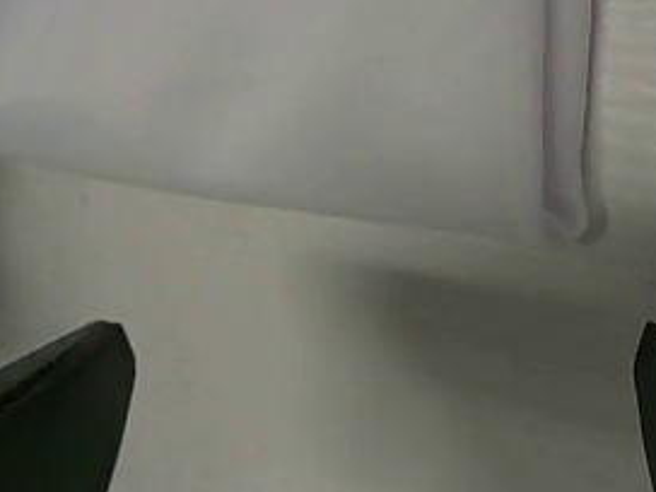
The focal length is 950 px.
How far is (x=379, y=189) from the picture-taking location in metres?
0.18

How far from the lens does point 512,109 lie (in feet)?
0.52

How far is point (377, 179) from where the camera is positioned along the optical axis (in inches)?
7.16

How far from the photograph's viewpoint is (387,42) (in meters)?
0.17

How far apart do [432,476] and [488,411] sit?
2.4cm

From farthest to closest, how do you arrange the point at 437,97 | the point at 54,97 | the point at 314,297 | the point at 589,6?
the point at 54,97 > the point at 314,297 > the point at 437,97 > the point at 589,6

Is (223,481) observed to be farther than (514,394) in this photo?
Yes

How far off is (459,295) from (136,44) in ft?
0.29

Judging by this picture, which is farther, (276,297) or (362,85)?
(276,297)

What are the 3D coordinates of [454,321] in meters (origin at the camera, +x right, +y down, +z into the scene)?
(0.025, 0.015, 0.183)

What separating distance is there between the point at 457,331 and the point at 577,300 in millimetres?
28

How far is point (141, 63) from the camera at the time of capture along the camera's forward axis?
0.687ft

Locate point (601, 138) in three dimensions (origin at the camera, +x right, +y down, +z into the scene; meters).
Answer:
(0.045, -0.018, 0.151)

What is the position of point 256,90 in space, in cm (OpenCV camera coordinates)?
(-1.4, -3.1, 19.2)

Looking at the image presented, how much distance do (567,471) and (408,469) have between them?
39 mm

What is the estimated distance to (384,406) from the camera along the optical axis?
0.663 ft

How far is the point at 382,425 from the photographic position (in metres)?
0.20

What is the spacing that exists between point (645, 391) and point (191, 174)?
11.1cm

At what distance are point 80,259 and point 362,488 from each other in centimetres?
9.3

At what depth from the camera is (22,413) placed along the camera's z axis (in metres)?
0.11

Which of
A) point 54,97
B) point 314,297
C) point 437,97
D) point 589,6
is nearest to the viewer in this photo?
point 589,6

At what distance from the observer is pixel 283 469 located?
0.23 metres

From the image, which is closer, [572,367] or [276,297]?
[572,367]
